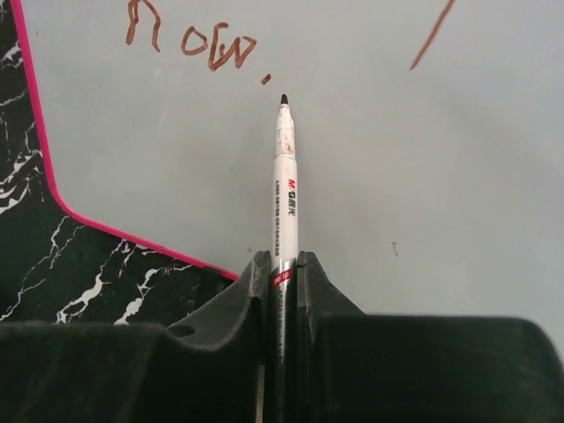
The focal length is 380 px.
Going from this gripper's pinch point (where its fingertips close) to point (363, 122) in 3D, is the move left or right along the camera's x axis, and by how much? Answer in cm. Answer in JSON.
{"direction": "right", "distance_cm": 3.8}

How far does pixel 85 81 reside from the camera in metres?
0.22

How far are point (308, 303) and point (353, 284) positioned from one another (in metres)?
0.15

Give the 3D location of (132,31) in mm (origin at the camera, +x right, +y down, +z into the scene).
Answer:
(-75, -91, 198)

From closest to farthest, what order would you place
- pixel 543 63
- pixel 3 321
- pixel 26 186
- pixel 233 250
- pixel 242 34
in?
pixel 543 63
pixel 242 34
pixel 233 250
pixel 3 321
pixel 26 186

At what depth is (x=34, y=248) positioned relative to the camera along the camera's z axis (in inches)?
11.96

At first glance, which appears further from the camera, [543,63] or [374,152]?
[374,152]

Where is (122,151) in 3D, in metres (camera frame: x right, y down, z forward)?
(-0.097, -0.037, 0.240)

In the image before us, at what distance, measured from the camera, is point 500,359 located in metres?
0.03

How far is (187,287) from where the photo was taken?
0.29 m

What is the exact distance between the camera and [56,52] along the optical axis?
21.8cm

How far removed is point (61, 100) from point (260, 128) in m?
0.13

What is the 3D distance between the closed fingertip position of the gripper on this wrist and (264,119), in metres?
0.08

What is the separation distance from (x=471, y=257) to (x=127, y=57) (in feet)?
0.70

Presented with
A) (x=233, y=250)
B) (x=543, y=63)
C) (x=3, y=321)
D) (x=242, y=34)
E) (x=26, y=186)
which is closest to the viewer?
(x=543, y=63)

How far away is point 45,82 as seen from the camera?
9.11 inches

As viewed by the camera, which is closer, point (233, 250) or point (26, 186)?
point (233, 250)

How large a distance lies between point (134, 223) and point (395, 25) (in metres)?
0.21

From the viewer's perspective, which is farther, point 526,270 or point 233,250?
point 233,250

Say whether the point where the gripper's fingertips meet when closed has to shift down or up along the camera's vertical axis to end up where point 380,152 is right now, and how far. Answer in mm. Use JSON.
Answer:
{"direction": "up", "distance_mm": 48}

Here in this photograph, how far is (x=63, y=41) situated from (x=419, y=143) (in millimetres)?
196

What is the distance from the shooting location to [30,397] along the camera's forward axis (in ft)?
0.10

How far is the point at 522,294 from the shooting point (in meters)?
0.20

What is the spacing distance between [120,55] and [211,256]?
13.1cm

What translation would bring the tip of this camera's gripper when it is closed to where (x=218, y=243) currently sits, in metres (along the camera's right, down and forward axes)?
(-0.043, 0.002, 0.106)

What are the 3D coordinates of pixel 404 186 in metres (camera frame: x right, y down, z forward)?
(0.063, -0.013, 0.193)

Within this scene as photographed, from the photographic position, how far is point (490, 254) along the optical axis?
0.20 m
